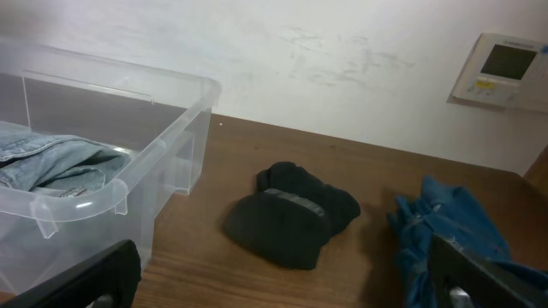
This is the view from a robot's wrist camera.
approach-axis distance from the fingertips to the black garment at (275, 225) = 167 millimetres
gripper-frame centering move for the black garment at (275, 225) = 3 millimetres right; 123 millimetres down
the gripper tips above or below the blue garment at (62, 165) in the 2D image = below
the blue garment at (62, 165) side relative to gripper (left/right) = left
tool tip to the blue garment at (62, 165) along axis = 224 millimetres
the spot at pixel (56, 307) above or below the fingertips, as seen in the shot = below
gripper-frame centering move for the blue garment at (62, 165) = 256 millimetres left; 82 millimetres down
